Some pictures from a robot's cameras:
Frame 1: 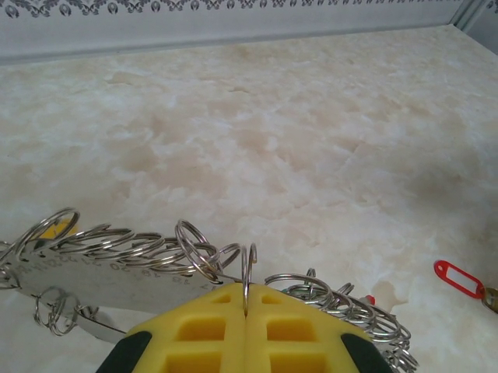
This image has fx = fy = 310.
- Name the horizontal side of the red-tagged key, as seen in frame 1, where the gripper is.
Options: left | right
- left
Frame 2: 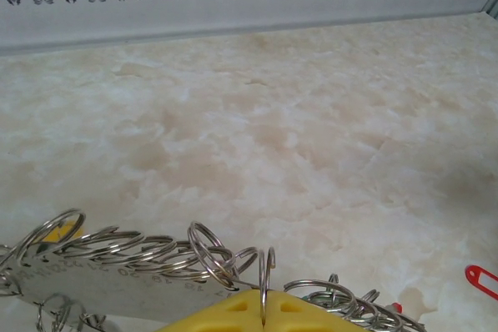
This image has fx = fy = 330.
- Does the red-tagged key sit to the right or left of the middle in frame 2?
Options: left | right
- right
